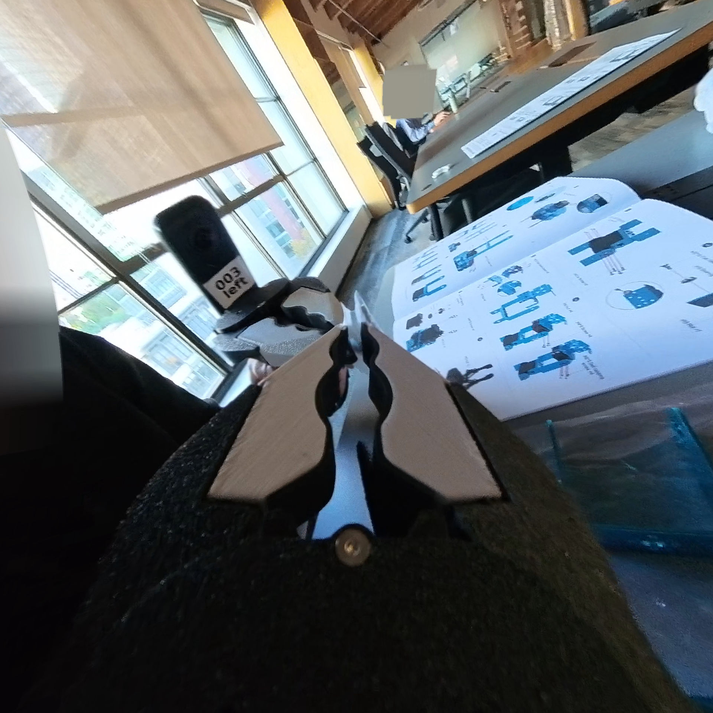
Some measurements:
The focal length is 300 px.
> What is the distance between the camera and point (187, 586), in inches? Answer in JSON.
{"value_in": 1.8}
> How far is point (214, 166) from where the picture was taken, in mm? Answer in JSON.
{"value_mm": 2192}
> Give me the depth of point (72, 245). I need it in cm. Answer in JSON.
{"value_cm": 152.9}
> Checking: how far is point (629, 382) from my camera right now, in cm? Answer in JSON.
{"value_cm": 19.2}
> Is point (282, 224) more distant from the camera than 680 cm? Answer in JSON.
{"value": false}
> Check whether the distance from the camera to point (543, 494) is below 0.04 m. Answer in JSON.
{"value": false}
